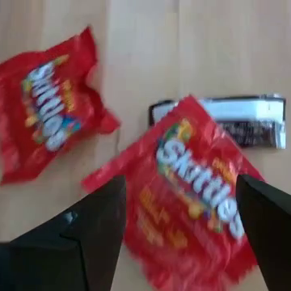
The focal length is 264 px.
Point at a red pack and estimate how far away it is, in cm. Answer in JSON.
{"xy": [188, 194], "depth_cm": 12.7}
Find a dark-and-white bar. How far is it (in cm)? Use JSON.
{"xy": [246, 121], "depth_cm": 13.6}
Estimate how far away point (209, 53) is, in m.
0.160
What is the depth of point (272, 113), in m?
0.138
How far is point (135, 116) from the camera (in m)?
0.148
